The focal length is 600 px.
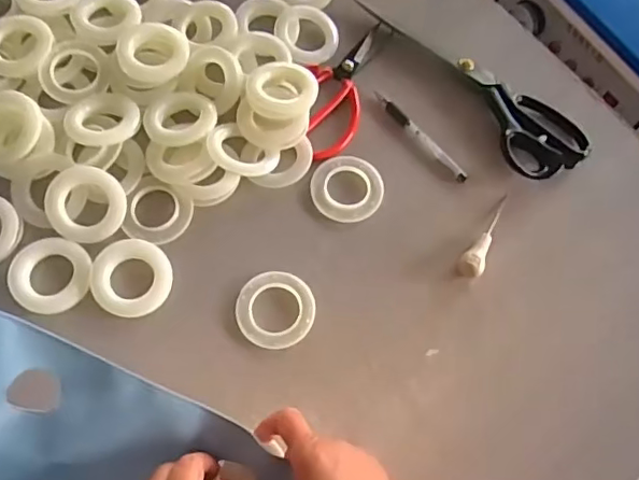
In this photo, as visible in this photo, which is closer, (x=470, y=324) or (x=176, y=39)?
(x=470, y=324)

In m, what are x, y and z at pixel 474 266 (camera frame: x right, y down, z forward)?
(0.141, 0.024, 0.545)

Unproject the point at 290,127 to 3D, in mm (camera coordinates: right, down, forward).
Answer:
(-28, -110, 588)

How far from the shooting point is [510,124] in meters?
0.598

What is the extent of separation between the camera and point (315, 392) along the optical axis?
20.69 inches

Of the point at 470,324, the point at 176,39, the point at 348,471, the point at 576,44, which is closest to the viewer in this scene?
the point at 348,471

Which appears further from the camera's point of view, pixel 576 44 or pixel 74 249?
pixel 576 44

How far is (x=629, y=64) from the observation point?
891 mm

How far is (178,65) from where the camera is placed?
607 mm

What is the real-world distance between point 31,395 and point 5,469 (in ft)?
0.215

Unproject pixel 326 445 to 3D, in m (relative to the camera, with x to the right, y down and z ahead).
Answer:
(0.005, 0.151, 0.443)

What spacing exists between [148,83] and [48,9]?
148 mm

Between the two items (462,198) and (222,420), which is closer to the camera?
(222,420)

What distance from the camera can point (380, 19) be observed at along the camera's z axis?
668mm

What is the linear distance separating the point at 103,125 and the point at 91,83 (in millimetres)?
53

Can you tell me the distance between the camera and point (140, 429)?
0.464 meters

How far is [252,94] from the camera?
591mm

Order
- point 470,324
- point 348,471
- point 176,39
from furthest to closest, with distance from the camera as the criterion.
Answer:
point 176,39, point 470,324, point 348,471

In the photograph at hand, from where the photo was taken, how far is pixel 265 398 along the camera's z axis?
1.732 ft

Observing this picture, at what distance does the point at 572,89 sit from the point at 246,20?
1.182 feet

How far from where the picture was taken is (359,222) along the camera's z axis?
1.908 feet

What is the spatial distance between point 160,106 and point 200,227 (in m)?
0.130

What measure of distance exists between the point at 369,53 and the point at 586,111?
237 millimetres
